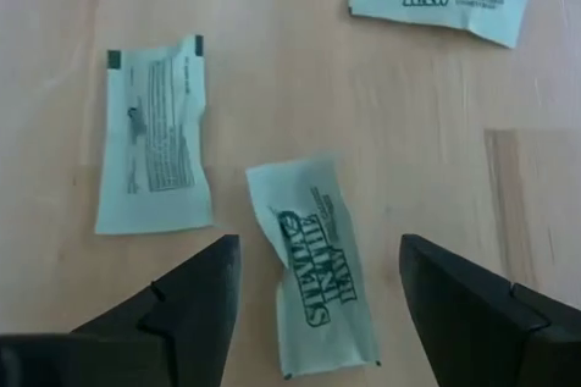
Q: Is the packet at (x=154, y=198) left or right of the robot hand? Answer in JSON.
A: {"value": "left"}
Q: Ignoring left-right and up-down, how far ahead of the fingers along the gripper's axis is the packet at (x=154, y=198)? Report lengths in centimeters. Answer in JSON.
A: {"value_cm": 1.4}
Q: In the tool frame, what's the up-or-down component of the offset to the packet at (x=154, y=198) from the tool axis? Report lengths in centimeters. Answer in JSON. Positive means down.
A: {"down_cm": -1.1}
